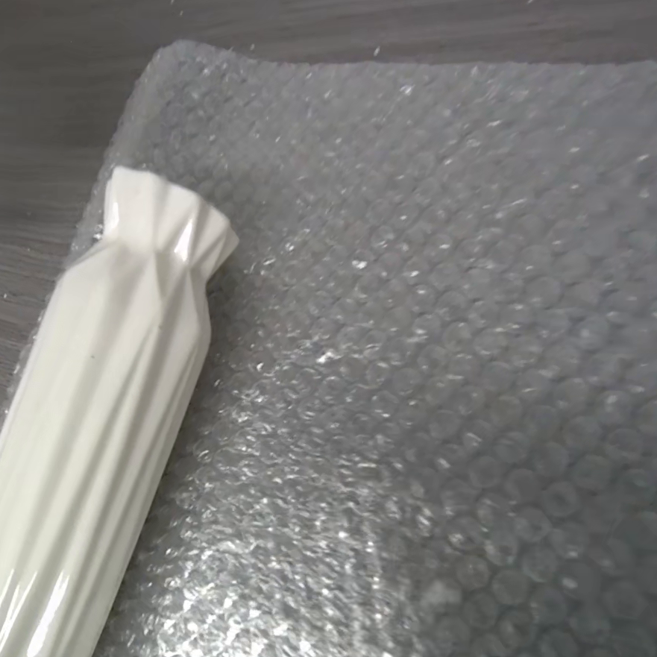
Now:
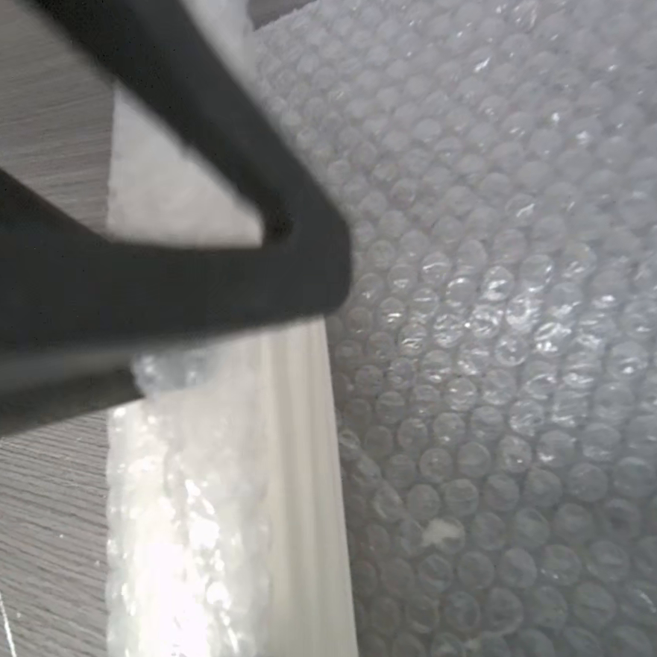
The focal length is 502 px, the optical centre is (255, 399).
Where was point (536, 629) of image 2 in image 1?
out of view
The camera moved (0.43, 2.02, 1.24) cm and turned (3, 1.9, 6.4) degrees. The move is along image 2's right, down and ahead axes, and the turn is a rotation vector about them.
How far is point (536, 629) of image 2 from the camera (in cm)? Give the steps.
Same point in image 1: out of view, so can't triangulate
Estimated depth ≈ 12.8 cm
